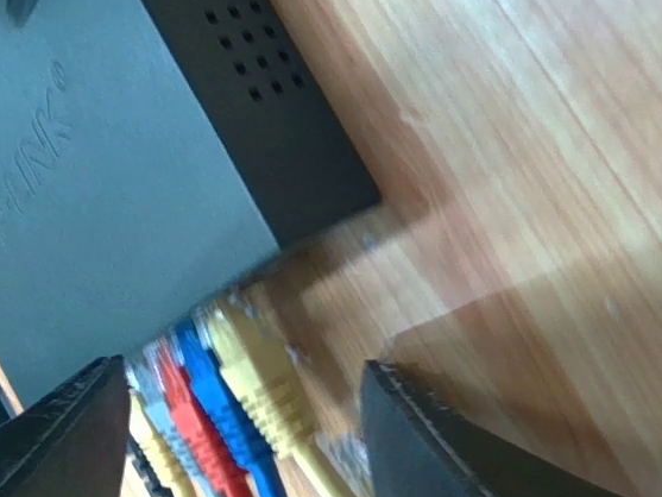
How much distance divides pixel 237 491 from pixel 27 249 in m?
0.08

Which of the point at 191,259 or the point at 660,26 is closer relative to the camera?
the point at 660,26

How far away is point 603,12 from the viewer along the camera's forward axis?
10.0 centimetres

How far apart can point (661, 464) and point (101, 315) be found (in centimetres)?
11.6

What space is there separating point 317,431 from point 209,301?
4.9 cm

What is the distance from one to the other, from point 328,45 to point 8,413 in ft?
0.98

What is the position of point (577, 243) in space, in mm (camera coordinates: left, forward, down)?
(-35, 113, -1)

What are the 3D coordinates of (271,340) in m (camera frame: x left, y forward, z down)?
(0.013, 0.157, 0.019)

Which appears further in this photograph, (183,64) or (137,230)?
(137,230)

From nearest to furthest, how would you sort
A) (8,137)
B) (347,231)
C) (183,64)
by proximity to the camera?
(183,64) < (347,231) < (8,137)

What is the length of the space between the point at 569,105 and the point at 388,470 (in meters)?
0.07

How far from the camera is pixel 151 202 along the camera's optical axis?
140 mm

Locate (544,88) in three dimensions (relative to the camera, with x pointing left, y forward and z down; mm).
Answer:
(-29, 109, -22)

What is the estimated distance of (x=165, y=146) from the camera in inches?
5.17

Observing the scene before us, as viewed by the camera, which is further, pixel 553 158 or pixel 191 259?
pixel 191 259

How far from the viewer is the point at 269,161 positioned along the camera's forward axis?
124 millimetres

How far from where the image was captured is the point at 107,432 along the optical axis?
0.404 ft

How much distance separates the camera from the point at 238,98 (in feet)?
0.41

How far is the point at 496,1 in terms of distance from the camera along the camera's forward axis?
0.359ft

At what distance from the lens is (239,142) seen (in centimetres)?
12.3

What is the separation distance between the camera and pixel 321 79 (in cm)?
13.6

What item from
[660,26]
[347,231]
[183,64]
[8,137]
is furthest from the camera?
[8,137]

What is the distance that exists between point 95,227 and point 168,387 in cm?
3.9
